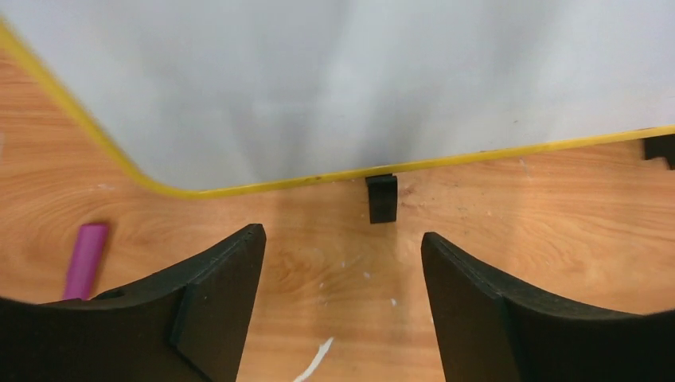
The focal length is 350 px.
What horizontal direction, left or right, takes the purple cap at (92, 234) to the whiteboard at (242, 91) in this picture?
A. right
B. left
A
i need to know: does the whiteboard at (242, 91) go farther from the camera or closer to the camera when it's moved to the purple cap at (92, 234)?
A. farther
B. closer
A
